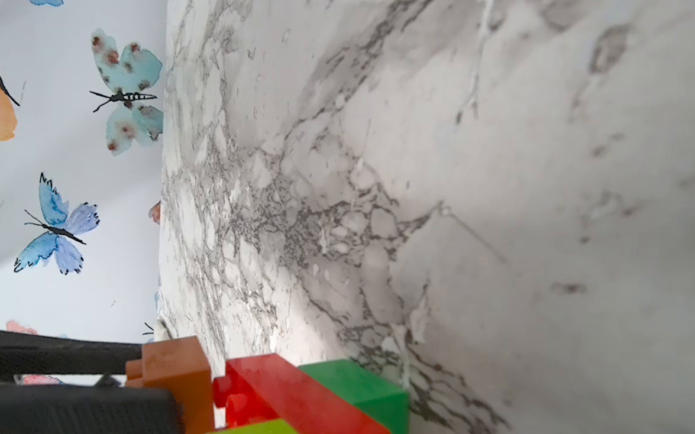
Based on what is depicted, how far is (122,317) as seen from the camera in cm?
62.9

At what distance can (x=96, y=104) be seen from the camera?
556mm

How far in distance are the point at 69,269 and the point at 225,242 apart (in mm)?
490

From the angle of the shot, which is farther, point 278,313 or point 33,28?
point 33,28

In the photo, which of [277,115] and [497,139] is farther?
[277,115]

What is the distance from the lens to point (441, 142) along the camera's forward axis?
0.350 ft

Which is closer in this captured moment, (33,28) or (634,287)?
(634,287)

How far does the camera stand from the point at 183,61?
1.316 feet

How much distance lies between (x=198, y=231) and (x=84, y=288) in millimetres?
418

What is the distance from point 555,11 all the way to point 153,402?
0.419ft

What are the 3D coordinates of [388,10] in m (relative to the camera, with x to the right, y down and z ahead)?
(0.011, -0.056, 0.128)

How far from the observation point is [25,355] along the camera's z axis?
0.125m

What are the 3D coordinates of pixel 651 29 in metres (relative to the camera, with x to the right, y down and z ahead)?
(0.045, -0.026, 0.073)

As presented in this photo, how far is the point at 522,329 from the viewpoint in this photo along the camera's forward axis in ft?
0.278

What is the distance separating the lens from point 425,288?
4.21 inches

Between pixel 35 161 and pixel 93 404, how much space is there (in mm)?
596

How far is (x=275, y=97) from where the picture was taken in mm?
197

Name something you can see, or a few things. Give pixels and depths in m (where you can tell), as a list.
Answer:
- long red brick [317,426]: 0.086 m
- dark green brick [363,395]
